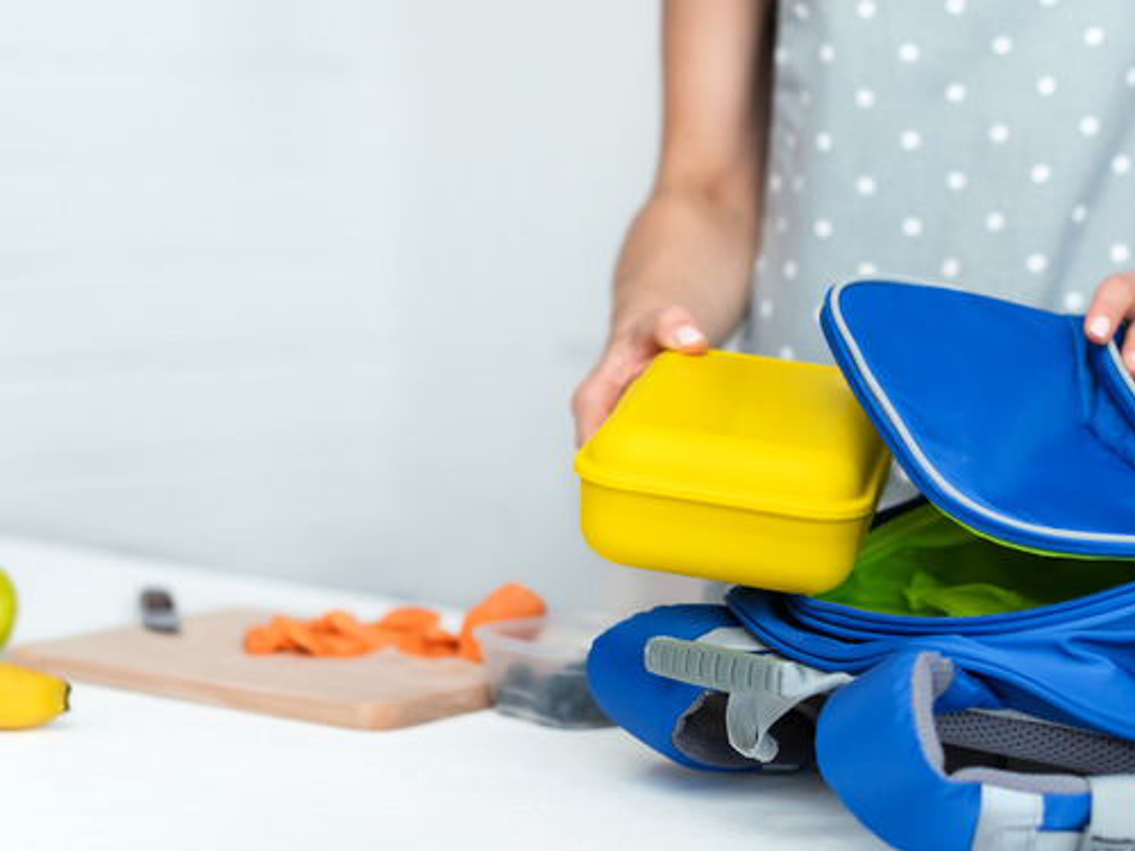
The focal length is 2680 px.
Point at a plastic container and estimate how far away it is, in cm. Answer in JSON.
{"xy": [734, 473], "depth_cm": 139.3}
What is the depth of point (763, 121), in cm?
205.3
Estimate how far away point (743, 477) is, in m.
1.39
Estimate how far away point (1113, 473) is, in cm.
145.2
